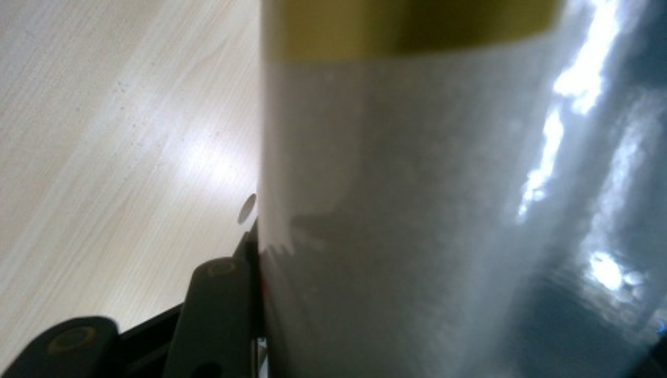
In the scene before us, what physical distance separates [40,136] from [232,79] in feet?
0.563

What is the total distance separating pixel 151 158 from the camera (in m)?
0.245

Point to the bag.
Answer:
(439,213)

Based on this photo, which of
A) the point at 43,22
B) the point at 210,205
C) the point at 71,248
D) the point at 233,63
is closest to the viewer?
the point at 43,22

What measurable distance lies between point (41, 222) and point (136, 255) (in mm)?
108

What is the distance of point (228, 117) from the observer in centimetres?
33.3

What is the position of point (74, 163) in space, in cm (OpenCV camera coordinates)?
(-13.9, -1.4, 18.3)

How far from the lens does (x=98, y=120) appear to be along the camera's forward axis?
0.186m

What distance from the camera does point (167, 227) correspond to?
31.0 centimetres

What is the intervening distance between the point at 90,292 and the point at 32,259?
0.071 metres

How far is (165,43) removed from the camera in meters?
0.209

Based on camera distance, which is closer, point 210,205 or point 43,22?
point 43,22

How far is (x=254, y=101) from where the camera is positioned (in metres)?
0.371

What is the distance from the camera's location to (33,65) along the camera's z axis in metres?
0.143

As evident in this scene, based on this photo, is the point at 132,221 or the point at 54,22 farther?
the point at 132,221

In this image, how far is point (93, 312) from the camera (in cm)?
25.9

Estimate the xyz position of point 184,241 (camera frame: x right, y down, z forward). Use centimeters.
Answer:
(-15.4, 5.5, 35.5)

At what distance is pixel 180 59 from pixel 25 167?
0.366 ft
